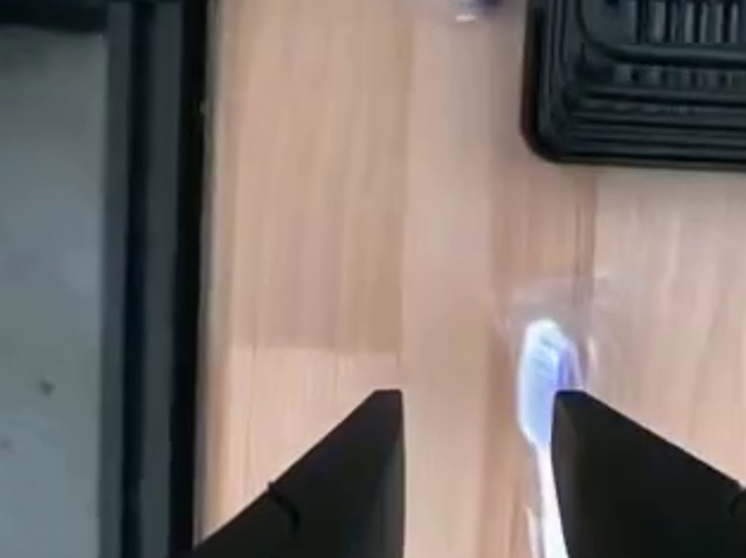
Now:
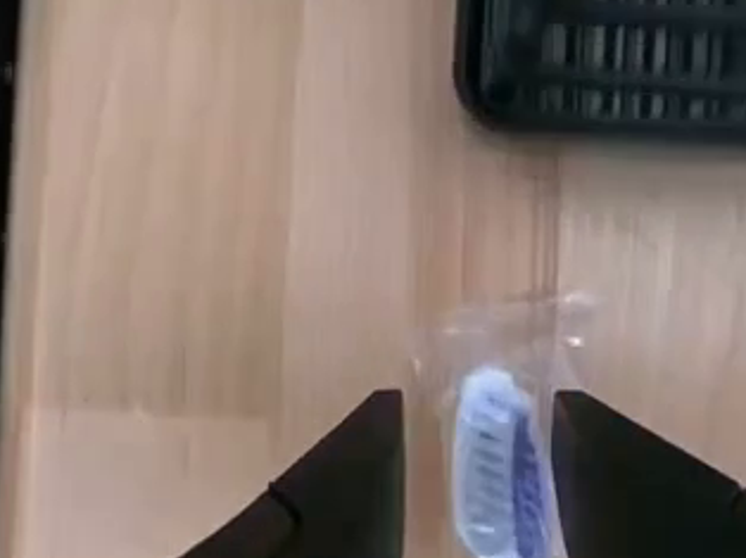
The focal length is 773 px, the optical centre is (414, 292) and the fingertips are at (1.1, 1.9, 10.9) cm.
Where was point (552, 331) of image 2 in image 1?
[590, 297]
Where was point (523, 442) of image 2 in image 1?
[566, 373]
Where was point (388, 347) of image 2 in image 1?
[474, 305]
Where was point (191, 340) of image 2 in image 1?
[339, 298]
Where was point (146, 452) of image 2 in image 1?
[310, 375]
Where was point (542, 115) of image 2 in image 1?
[582, 149]
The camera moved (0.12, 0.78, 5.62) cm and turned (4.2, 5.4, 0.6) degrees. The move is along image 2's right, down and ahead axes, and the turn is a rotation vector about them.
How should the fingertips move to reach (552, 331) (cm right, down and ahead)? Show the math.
Same point in image 1: (590, 297)
Lens distortion: small
Corrected for the turn = (590, 297) rotated by (-4.2, -5.4, -0.6) degrees = (515, 352)
Shift in x = 515 − 552 = -37 px
Pixels from centre = 515 − 414 = 101 px
Depth = (focal length × move right − pixels from centre × move ahead) / shift = (773 × 0.12 − 101 × 5.62) / (-37) = (92.76 − 567.62) / (-37) = -474.86 / (-37) = 12.8 cm
Right of the camera = (x − centre x) × depth / focal length = (552 − 414) × 12.8 / 773 = 2.3 cm
Down from the camera = (y − centre y) × depth / focal length = (331 − 292) × 12.8 / 773 = 0.6 cm
From the fingertips = (right, down, depth) − fingertips = (2.3, 0.6, 12.8) − (1.1, 1.9, 10.9) = (1.2, -1.3, 1.9) cm
Between the fingers? no
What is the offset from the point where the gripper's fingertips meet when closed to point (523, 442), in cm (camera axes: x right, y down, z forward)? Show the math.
Same point in image 1: (566, 373)
Lens distortion: small
Corrected for the turn = (566, 373) rotated by (-4.2, -5.4, -0.6) degrees = (494, 428)
Shift in x = 494 − 523 = -29 px
Pixels from centre = 494 − 414 = 80 px
Depth = (focal length × move right − pixels from centre × move ahead) / shift = (773 × 0.12 − 80 × 5.62) / (-29) = (92.76 − 449.6) / (-29) = -356.84 / (-29) = 12.3 cm
Right of the camera = (x − centre x) × depth / focal length = (523 − 414) × 12.3 / 773 = 1.7 cm
Down from the camera = (y − centre y) × depth / focal length = (442 − 292) × 12.3 / 773 = 2.4 cm
From the fingertips = (right, down, depth) − fingertips = (1.7, 2.4, 12.3) − (1.1, 1.9, 10.9) = (0.6, 0.5, 1.4) cm
Between the fingers? maybe
